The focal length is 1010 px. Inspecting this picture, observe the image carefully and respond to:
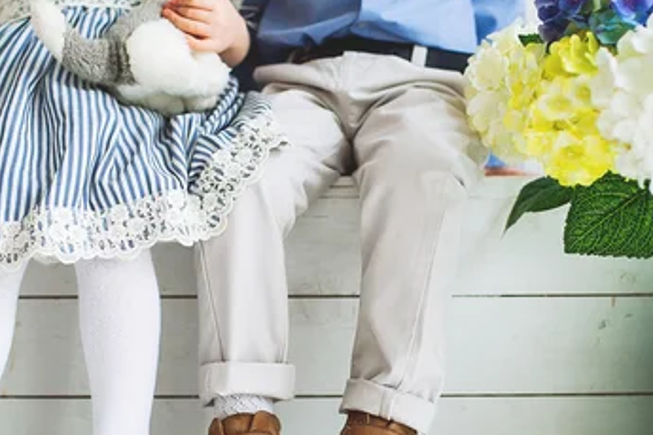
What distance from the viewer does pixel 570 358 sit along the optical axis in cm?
113

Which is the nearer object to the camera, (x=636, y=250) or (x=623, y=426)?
(x=636, y=250)

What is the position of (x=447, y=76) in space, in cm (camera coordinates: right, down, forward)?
(14, -17, 120)

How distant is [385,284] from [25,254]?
1.12 ft

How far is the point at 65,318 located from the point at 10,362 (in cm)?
8

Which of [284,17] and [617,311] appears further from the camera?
[284,17]

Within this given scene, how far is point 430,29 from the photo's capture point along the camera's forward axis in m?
1.26

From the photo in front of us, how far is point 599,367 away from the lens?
113cm

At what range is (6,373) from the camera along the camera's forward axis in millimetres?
1135

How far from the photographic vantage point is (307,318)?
1.14 meters

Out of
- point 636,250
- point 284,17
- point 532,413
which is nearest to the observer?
point 636,250

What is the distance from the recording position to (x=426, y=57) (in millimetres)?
1260

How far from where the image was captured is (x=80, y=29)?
1133 mm

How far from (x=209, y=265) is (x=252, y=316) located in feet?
0.23

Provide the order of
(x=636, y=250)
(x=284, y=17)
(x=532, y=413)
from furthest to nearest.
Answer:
1. (x=284, y=17)
2. (x=532, y=413)
3. (x=636, y=250)

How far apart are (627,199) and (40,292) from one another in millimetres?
647

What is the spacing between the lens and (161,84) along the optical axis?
1.05 metres

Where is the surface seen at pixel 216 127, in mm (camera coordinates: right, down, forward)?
(-116, -94, 1077)

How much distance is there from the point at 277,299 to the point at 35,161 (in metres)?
0.27

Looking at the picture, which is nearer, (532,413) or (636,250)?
(636,250)

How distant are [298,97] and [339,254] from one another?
0.19 metres

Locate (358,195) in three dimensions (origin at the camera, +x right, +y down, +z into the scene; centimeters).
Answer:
(4, -2, 114)

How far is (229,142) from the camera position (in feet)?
3.42
